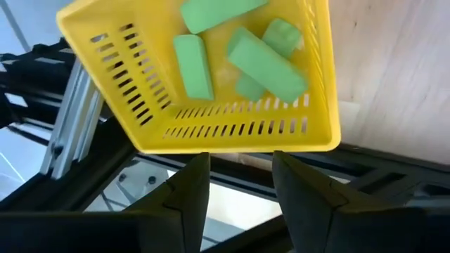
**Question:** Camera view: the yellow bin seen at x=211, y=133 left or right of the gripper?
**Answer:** left

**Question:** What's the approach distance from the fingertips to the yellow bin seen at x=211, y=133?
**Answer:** 64mm

